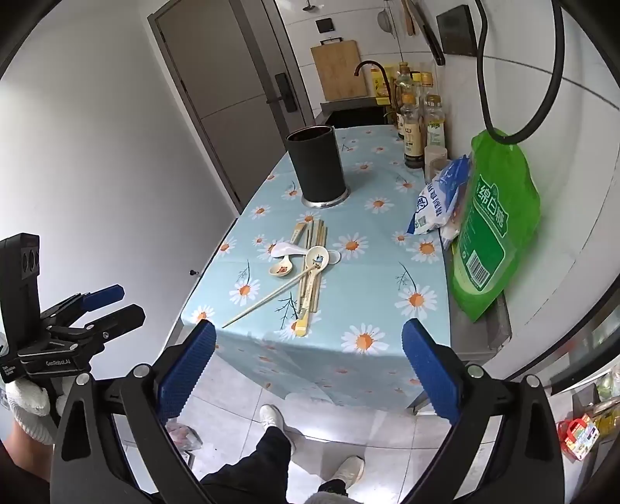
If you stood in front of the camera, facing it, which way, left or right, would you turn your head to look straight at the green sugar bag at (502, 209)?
left
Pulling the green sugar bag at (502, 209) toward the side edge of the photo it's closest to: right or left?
right
